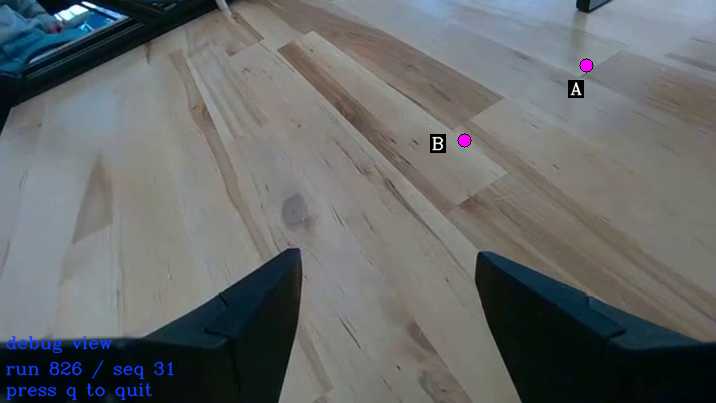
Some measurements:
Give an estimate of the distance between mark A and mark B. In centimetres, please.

10.1 cm

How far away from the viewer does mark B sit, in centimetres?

22.2 cm

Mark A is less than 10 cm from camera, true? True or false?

false

